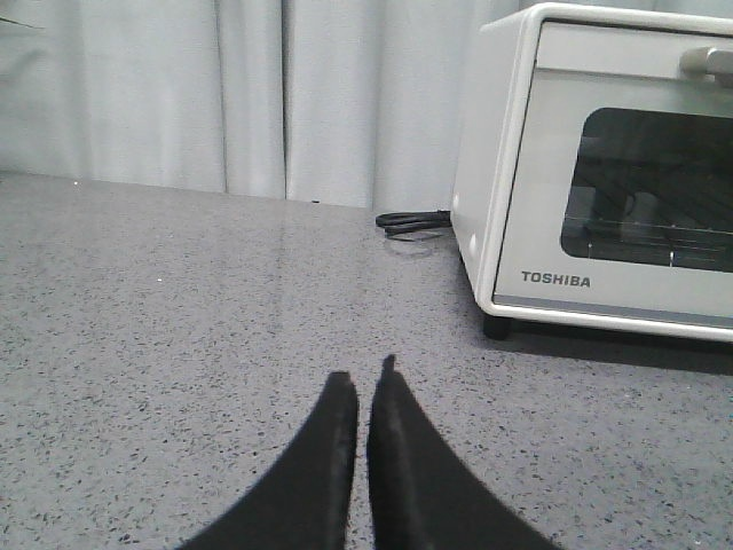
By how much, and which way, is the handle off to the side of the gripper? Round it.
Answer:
Right: 18 cm.
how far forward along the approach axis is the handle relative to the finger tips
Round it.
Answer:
20 cm.
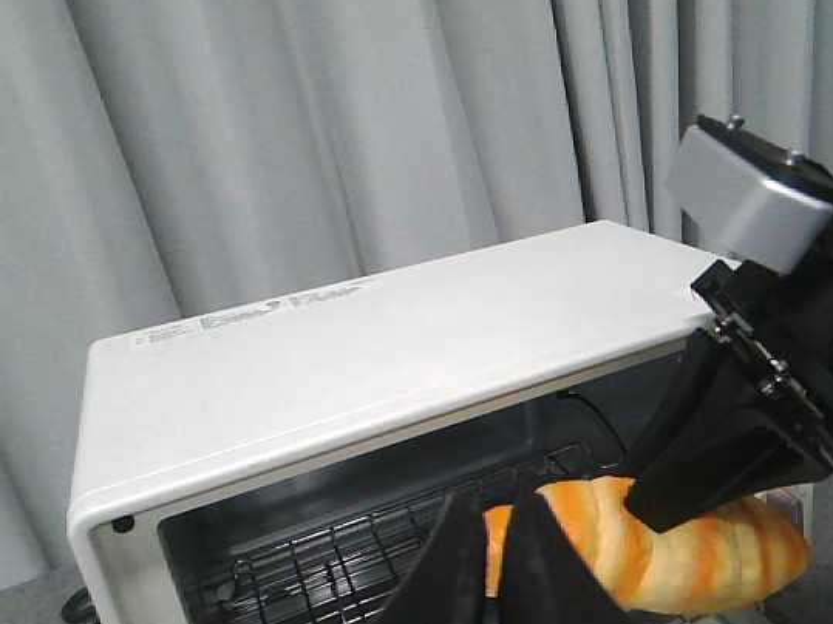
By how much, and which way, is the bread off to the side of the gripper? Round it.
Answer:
Right: 9 cm.
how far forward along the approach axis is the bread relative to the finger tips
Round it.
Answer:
14 cm.
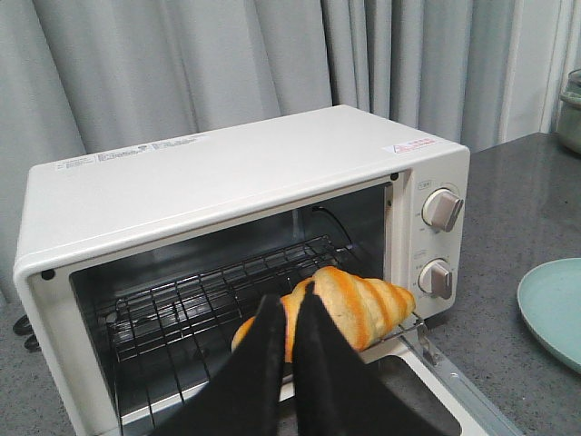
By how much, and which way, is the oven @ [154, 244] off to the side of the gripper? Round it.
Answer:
Left: 9 cm.
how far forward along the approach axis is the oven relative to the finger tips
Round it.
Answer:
17 cm.
